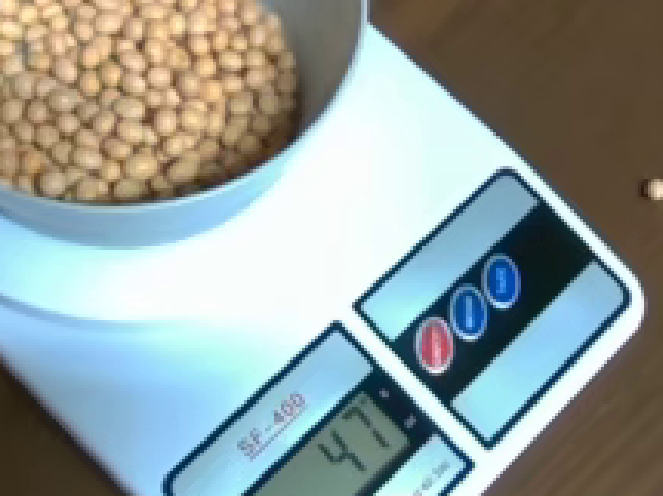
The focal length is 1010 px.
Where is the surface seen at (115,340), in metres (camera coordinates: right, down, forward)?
(-0.059, 0.025, 0.269)

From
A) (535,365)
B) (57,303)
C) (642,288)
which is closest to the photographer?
(57,303)

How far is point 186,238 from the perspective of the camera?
264 mm

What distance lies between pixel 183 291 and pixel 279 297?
2.8cm

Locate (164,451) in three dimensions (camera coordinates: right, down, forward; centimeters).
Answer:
(-4.4, 5.4, 25.8)

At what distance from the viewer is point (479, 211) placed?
30.3 centimetres

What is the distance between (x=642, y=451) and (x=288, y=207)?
0.127 metres

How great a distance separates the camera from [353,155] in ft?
0.990

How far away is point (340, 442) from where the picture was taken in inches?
10.57

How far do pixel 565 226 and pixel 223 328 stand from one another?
4.29 inches

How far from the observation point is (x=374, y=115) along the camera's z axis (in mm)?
310

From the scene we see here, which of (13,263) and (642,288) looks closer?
(13,263)

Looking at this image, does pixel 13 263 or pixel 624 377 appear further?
pixel 624 377

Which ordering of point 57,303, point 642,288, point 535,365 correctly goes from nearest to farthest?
point 57,303 → point 535,365 → point 642,288

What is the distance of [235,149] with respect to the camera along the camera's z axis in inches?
10.52

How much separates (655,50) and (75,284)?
0.721 feet

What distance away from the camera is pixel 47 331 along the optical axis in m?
0.268

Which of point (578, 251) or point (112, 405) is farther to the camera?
point (578, 251)

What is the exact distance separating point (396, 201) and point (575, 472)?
9.5 cm

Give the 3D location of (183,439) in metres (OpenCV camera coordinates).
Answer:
(-0.039, 0.051, 0.260)

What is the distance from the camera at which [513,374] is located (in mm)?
287

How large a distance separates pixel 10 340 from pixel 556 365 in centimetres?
15.4

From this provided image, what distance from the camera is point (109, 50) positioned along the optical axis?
0.911 feet
